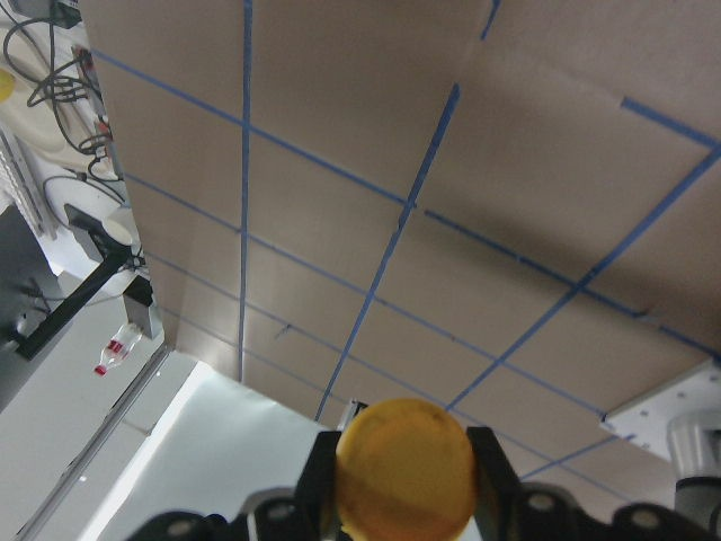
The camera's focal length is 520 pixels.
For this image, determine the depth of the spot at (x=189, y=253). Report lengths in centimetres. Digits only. 103.2
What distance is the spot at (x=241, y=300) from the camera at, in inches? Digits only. 43.2
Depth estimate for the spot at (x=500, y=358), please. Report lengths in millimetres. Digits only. 864
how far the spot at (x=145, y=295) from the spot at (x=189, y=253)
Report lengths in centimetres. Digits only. 41.0
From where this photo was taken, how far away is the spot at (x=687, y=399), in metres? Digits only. 0.729
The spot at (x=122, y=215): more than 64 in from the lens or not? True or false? false
